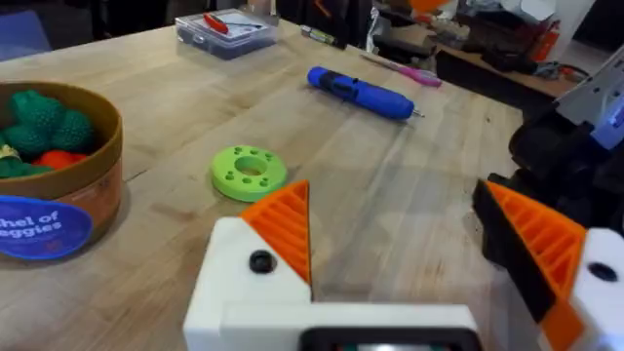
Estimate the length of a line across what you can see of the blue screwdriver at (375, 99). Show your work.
Actual size ~ 24.0 cm
Edges: (308, 75), (423, 116)
Size in pixels = sqrt((423 - 308)**2 + (116 - 75)**2) = 122 px
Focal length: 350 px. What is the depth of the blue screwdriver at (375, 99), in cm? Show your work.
Distance from the camera = focal length * actual size / size in pixels = 350 * 24.0 / 122 = 68.9 cm
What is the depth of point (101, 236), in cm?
32.2
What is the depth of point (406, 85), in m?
0.821
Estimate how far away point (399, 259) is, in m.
0.385
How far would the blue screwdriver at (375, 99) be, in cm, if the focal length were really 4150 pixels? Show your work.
Distance from the camera = focal length * actual size / size in pixels = 4150 * 24.0 / 122 = 816.4 cm
